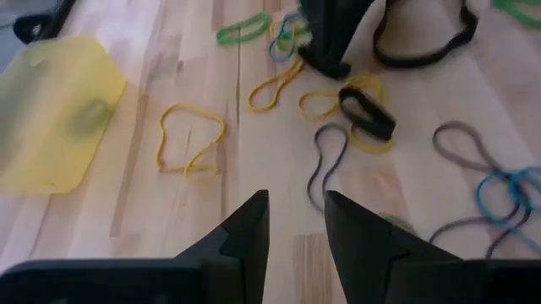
Query: Going by the picture, should the black strip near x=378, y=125 be shifted left or right to make it less off-centre?
[A] left [B] right
Result: A
Query: Is the black strip most distant from the right or left edge of the photo?
[A] right [B] left
Result: B
Query: Suppose you stand behind the camera facing the same way. Which shoulder, left or right, is the yellow bin near x=57, y=148 closer to?
[A] left [B] right
Result: A
